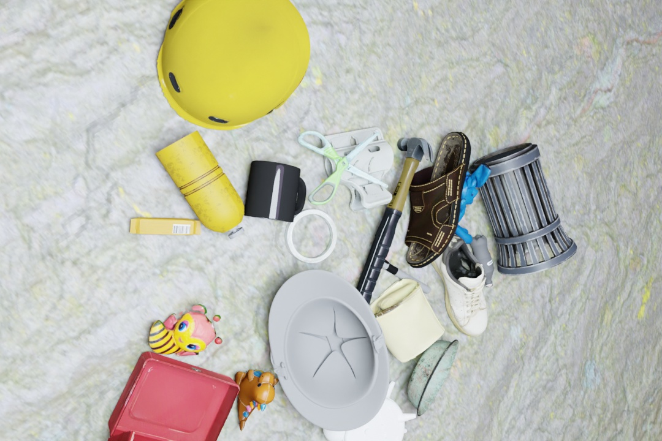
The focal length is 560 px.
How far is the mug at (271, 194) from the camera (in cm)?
91.0
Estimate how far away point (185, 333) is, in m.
0.827
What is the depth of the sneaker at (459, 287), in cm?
110.0
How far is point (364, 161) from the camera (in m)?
0.959
